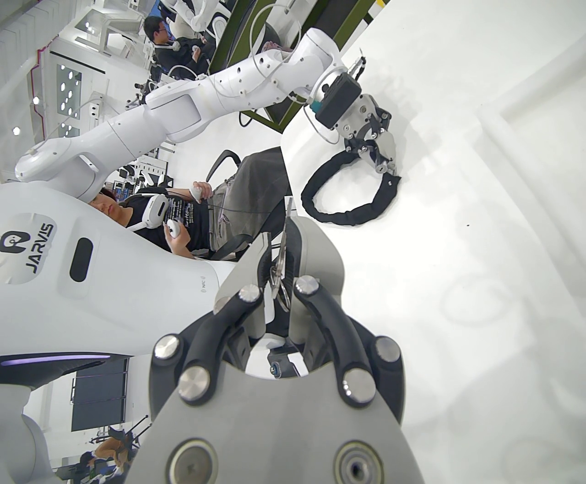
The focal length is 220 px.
Input: What depth does the camera see the surface at column 141, row 303 at?
[A] 54.4 cm
[B] 35.6 cm
[C] 23.2 cm
[D] 83.3 cm
Output: B
Input: I want to know how far the surface at column 432, row 453 is from the surface at column 217, row 275.
[A] 34.4 cm
[B] 49.0 cm
Output: B
Input: how about the surface at column 432, row 453, is it farther than 14 cm from the camera
[A] Yes
[B] No
Output: A
Input: Now find how far the surface at column 448, row 50 is from the surface at column 141, row 303.
[A] 68.1 cm
[B] 138.6 cm
Output: A
Input: In this image, is the surface at column 217, row 275 over 20 cm away from the camera?
[A] Yes
[B] No
Output: A
